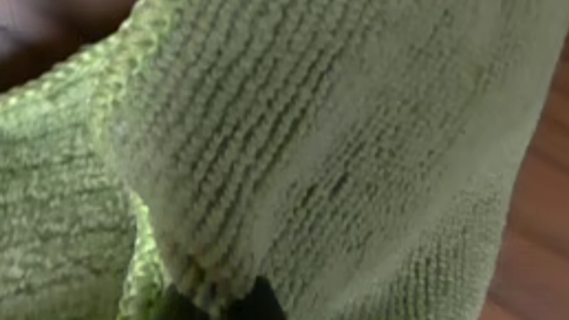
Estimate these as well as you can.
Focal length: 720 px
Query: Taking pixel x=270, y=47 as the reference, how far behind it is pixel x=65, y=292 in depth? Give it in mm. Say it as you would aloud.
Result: fifty-one millimetres
